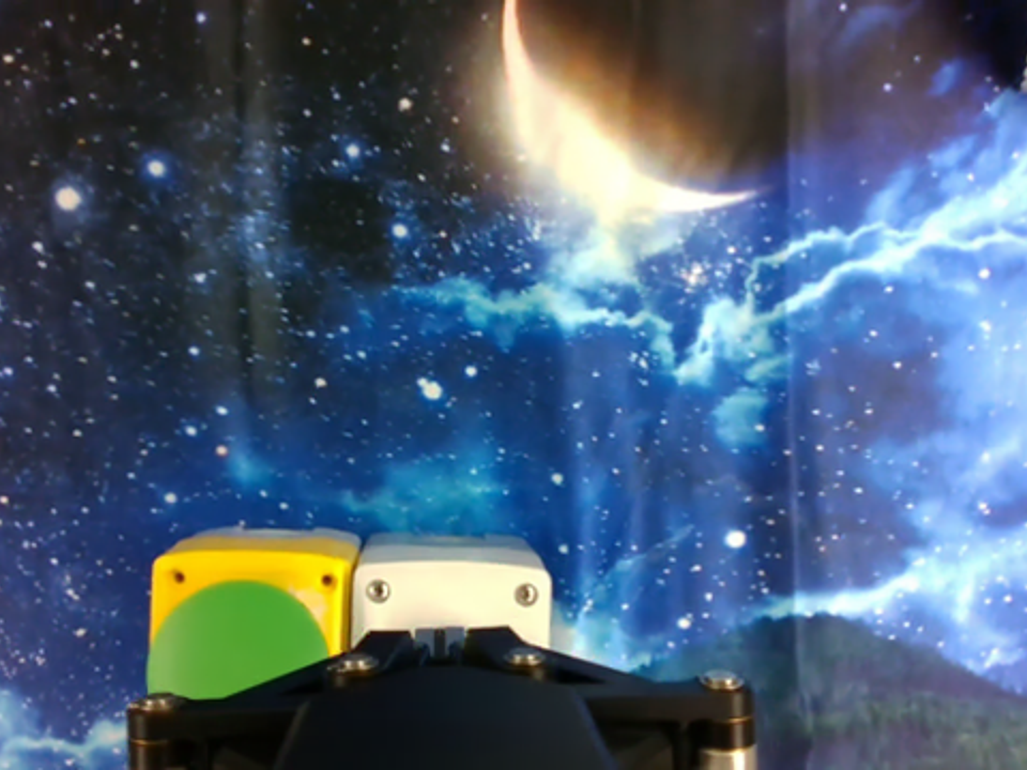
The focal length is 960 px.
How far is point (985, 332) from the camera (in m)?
0.414
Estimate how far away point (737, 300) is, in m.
0.411
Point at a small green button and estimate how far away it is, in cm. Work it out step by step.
Pixel: (240, 634)
Edge pixels: (149, 666), (306, 609)
Size in pixels = √((306 − 149)² + (666 − 609)²) = 167 px
Real size ≈ 5.6 cm
Distance = focal length × real size ÷ size in pixels = 960 × 5.6 ÷ 167 = 32.2 cm
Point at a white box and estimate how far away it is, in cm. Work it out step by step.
Pixel: (431, 580)
Edge pixels: (354, 588), (551, 592)
Size in pixels = √((551 − 354)² + (592 − 588)²) = 197 px
Real size ≈ 6.9 cm
Distance = focal length × real size ÷ size in pixels = 960 × 6.9 ÷ 197 = 33.6 cm
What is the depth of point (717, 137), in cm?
41.0
